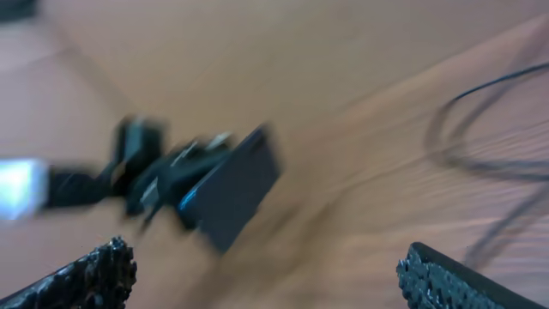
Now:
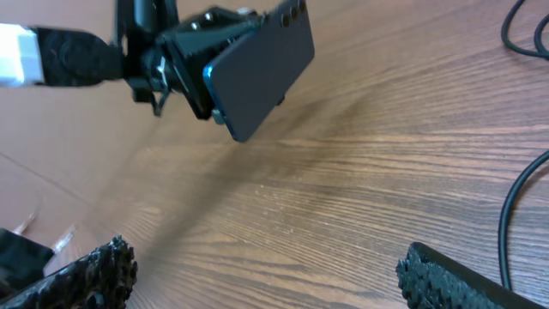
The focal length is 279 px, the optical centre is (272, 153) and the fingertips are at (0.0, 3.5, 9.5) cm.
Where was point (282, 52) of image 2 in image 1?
[249, 175]
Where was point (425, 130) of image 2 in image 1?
[387, 229]
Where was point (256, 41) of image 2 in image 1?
[229, 168]
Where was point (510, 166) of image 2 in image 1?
[460, 257]
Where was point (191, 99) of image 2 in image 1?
[178, 213]
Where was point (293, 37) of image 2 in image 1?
[259, 162]
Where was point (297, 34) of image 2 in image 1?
[262, 159]
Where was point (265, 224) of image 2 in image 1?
out of view
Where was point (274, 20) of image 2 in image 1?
[240, 151]
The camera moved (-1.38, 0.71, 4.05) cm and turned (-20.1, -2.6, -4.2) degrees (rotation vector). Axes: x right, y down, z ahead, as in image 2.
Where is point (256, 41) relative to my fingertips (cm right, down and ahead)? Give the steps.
Same point in image 1: (229, 168)
Lens distortion: small
Corrected for the turn = (229, 168) rotated by (20.1, 2.6, 4.2) degrees = (243, 65)
Parallax in y = 65 - 41 = 24 px
Pixels from centre = 65 - 153 = -88 px
Depth = (focal length * move down - pixels from centre * move ahead) / parallax = (279 * 0.71 - (-88) * 4.05) / 24 = (198.09 - (-356.4)) / 24 = 554.49 / 24 = 23.1 cm
Right of the camera = (x - centre x) * depth / focal length = (256 - 272) * 23.1 / 279 = -1.3 cm
Down from the camera = (y - centre y) * depth / focal length = (41 - 153) * 23.1 / 279 = -9.3 cm
From the fingertips = (right, down, depth) - fingertips = (-1.3, -9.3, 23.1) - (0.0, 3.5, 9.5) = (-1.3, -12.8, 13.6) cm
Between the fingers? no
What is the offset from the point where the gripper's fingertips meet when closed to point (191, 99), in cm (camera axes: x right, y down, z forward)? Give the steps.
Same point in image 1: (178, 213)
Lens distortion: small, but the parallax is too slight for a reliable depth
Depth ≈ 30.5 cm
Right of the camera = (x - centre x) * depth / focal length = (191 - 272) * 30.5 / 279 = -8.9 cm
Down from the camera = (y - centre y) * depth / focal length = (99 - 153) * 30.5 / 279 = -5.9 cm
From the fingertips = (right, down, depth) - fingertips = (-8.9, -5.9, 30.5) - (0.0, 3.5, 9.5) = (-8.9, -9.4, 21.0) cm
Between the fingers? no
